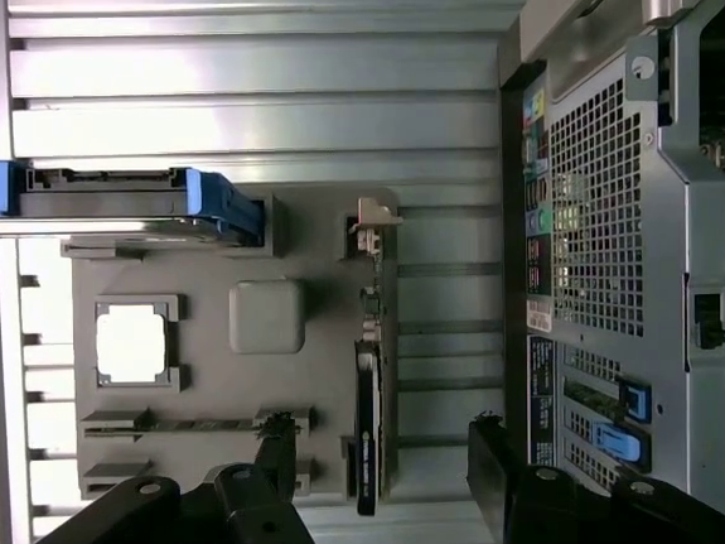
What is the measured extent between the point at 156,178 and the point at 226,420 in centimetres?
19.4

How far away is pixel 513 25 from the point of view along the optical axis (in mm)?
301

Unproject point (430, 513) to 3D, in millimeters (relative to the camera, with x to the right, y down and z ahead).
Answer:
(48, 168, 342)

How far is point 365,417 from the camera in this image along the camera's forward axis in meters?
0.26

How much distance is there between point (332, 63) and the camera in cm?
33.8

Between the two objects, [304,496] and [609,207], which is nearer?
[609,207]

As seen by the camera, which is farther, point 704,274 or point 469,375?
point 469,375

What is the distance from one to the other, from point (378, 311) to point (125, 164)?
20.8 centimetres

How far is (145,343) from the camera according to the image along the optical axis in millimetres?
313

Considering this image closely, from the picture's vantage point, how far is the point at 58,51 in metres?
0.34

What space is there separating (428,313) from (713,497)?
0.626 feet

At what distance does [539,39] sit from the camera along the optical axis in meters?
0.27

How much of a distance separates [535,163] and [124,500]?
28.7cm

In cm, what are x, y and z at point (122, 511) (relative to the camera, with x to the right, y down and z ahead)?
(-4.3, 4.3, 8.6)

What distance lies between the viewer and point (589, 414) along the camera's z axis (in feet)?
0.92

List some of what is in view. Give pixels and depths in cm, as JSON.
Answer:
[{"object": "gpu", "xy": [367, 412], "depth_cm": 25.9}]

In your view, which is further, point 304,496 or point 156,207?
point 304,496

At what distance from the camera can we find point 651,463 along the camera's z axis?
0.20m
